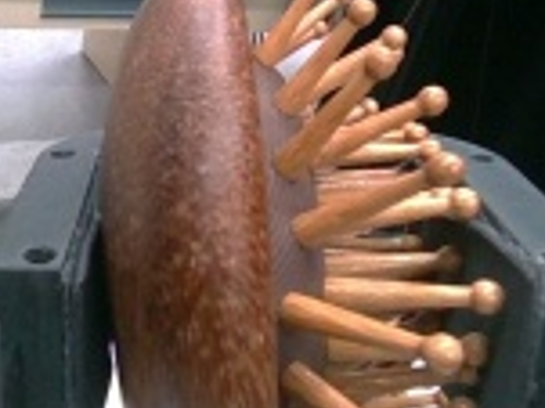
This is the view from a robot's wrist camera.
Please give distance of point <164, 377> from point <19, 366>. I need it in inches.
Roughly 0.6 inches.
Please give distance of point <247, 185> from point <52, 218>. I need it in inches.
Roughly 1.0 inches.
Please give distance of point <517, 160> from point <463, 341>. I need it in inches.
Roughly 57.2 inches.
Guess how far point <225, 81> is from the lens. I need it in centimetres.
Roughly 8.1 centimetres.
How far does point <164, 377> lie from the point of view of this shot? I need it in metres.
Roughly 0.076 metres.
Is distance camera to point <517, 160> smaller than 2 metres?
Yes.
